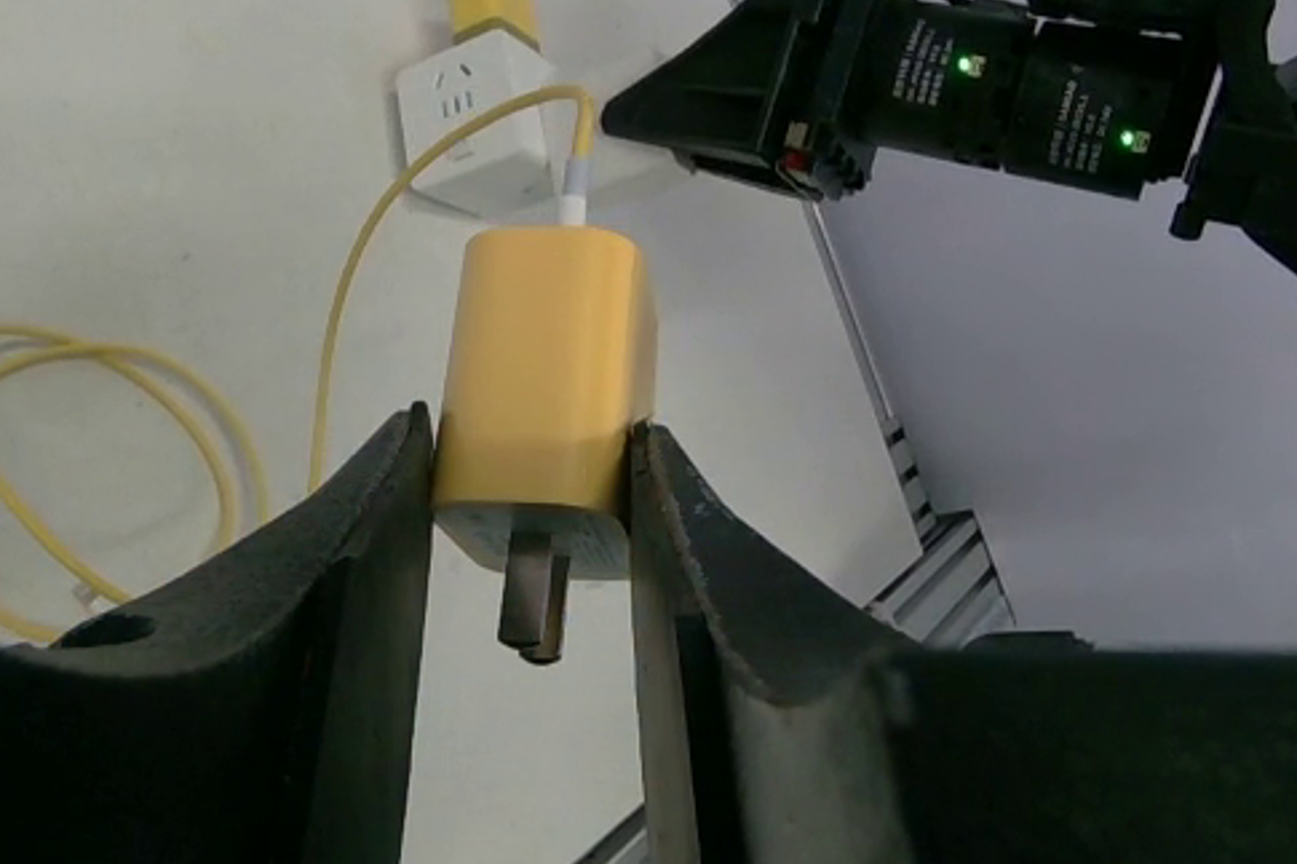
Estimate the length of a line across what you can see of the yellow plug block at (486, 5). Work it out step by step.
Physical size ≈ 4.0 cm
Edges: (450, 5), (533, 5)
Apparent size = 533 - 450 = 83 px
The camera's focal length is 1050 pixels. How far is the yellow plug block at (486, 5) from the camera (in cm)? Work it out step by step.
Depth = focal length × physical size / apparent size = 1050 × 4.0 / 83 = 50.6 cm
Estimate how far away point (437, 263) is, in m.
0.483
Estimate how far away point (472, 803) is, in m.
0.066
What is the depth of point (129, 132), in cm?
38.9
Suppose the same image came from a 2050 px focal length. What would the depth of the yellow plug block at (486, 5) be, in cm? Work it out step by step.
Depth = focal length × physical size / apparent size = 2050 × 4.0 / 83 = 98.8 cm
